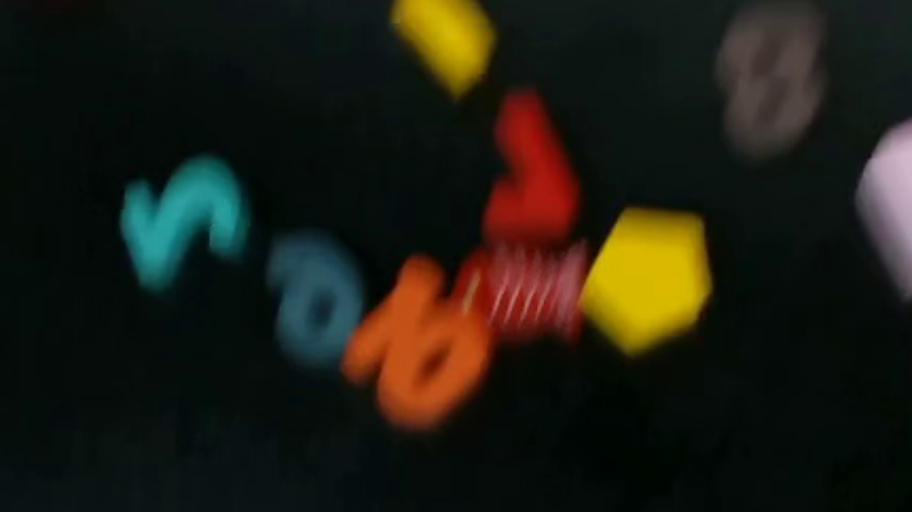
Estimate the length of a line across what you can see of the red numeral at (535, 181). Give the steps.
Actual size: about 4.3 cm
Endpoints: (527, 249), (545, 108)
Size in the image = sqrt((545 - 527)^2 + (249 - 108)^2) = 142 px
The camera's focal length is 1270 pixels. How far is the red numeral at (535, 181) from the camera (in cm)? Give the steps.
Distance = focal length * actual size / size in the image = 1270 * 4.3 / 142 = 38.5 cm
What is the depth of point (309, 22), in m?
0.410
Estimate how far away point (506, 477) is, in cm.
38.6
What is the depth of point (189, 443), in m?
0.416
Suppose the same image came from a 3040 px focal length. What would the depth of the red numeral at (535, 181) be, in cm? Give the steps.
Distance = focal length * actual size / size in the image = 3040 * 4.3 / 142 = 92.1 cm
